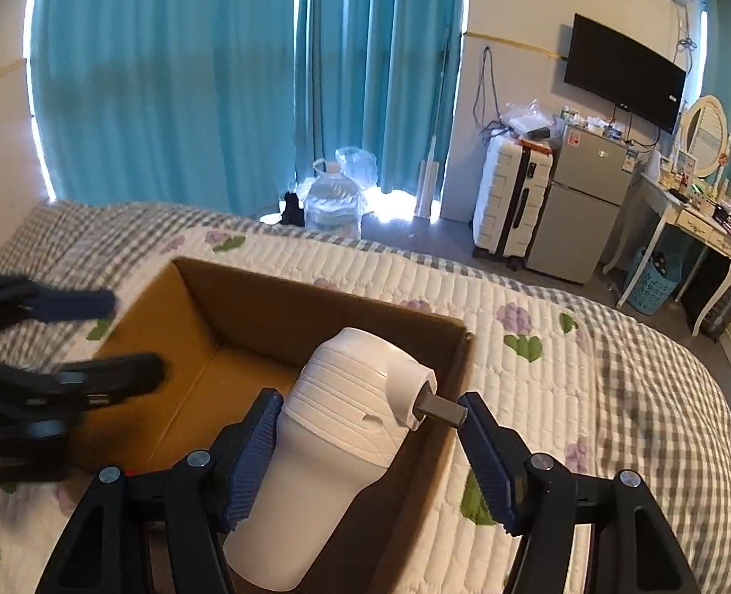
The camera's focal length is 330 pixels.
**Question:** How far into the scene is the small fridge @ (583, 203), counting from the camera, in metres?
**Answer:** 1.243

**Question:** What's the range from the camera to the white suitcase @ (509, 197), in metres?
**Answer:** 1.357

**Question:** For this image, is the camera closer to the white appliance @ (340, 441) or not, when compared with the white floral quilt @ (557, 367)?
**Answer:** Yes.

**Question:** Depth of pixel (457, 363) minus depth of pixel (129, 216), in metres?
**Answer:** -0.264

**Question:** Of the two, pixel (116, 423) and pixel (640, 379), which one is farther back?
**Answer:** pixel (640, 379)

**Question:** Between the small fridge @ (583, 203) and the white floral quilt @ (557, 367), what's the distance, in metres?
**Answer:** 1.381

